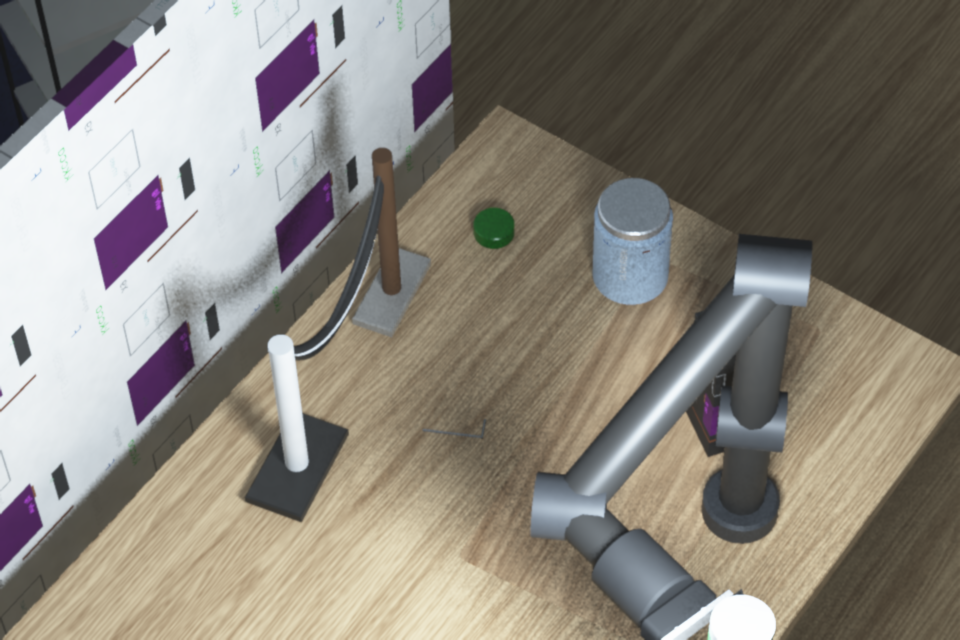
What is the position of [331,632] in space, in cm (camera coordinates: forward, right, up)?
(274.2, -16.0, -33.8)

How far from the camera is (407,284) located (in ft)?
9.81

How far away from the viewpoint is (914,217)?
12.680 ft

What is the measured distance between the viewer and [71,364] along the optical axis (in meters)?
2.74

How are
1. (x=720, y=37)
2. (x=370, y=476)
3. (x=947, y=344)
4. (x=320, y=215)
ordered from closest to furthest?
1. (x=370, y=476)
2. (x=320, y=215)
3. (x=947, y=344)
4. (x=720, y=37)

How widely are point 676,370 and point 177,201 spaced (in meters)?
0.65

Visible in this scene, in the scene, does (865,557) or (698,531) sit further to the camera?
(865,557)

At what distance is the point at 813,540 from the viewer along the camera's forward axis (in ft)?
9.18

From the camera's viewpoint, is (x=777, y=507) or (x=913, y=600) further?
(x=913, y=600)

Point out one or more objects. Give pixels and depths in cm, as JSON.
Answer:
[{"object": "jar", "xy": [632, 241], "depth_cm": 288.5}]

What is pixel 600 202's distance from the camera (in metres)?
2.90

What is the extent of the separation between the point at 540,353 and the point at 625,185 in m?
0.22

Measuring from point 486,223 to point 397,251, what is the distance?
0.16m

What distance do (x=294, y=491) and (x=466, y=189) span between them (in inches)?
18.75

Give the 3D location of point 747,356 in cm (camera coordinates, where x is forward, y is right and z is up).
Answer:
(251.9, 26.6, -3.6)

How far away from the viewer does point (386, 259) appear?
292.3 centimetres

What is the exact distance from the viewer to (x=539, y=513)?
245.1cm

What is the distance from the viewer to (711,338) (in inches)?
94.94
